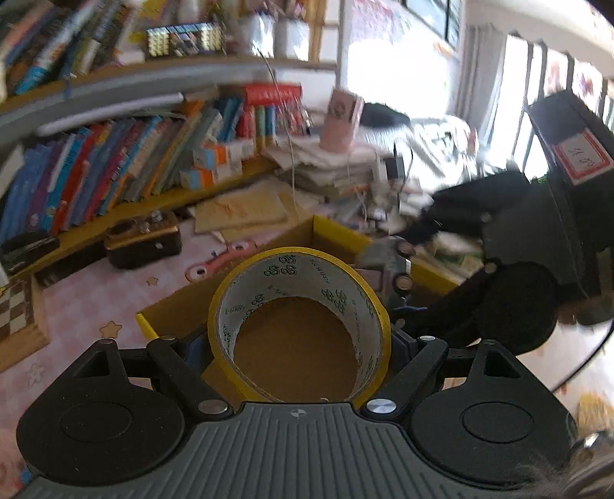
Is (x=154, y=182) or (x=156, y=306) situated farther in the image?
(x=154, y=182)

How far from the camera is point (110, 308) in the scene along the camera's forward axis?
0.35 m

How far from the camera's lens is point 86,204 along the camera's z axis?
0.45 meters

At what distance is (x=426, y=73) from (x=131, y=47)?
2.23 metres

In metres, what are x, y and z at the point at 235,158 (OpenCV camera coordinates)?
(-0.142, -0.225, 0.629)

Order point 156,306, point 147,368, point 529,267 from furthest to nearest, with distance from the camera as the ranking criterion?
point 156,306, point 529,267, point 147,368

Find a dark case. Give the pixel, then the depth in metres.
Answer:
(144,242), 0.410 metres

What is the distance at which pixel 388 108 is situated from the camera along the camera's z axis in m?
1.22

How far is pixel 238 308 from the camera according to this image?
5.61 inches

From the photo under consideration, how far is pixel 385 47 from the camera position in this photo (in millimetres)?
1257

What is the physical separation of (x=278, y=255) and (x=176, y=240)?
35.7 centimetres

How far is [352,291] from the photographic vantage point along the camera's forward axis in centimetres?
13.8

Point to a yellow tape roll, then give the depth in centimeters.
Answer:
[299, 276], 15.3 centimeters

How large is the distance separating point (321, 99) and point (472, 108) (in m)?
2.94

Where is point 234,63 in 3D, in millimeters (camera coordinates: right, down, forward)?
(-131, -402, 494)

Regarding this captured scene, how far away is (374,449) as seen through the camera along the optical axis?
0.05 metres

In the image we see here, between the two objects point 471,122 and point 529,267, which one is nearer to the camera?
point 529,267

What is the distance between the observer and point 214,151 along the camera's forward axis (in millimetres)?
576

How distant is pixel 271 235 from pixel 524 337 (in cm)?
45.0
